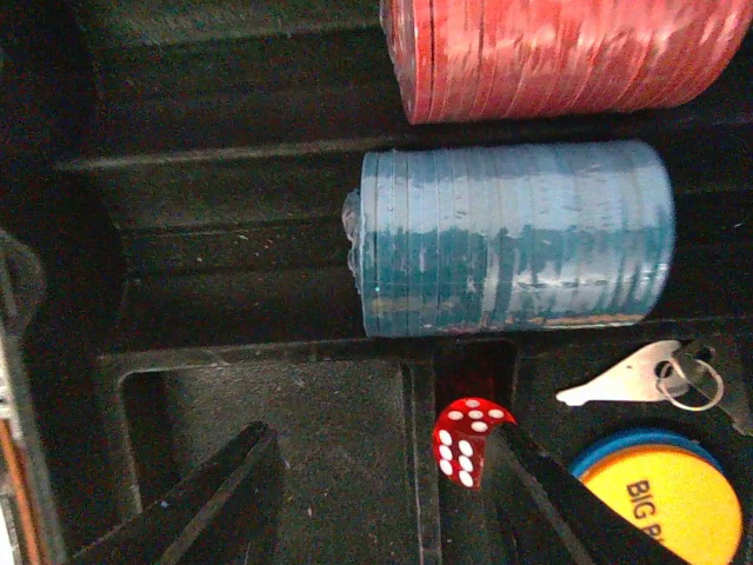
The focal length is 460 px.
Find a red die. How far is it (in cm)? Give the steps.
Pixel: (471, 441)
Endpoints: (446, 475), (486, 400)
Size in pixels = √((486 − 446)² + (475 − 400)²) = 85 px
Real size ≈ 2.1 cm
Depth = focal length × real size / size in pixels = 460 × 2.1 / 85 = 11.4 cm
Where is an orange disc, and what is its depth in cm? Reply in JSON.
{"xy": [671, 507], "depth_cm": 12.4}
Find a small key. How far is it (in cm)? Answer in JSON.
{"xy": [635, 379], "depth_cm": 12.4}
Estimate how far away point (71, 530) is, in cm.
10.4
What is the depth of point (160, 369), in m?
0.107
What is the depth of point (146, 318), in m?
0.112
